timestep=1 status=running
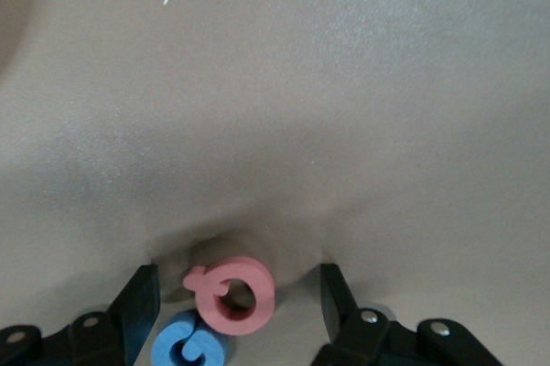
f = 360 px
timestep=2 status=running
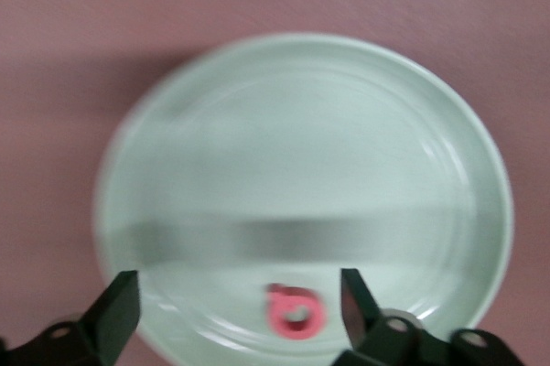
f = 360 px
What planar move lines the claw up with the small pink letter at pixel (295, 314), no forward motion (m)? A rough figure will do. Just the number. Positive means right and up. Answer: (0.03, -0.04)
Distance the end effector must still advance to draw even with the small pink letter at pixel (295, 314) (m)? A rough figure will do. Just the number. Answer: 0.03
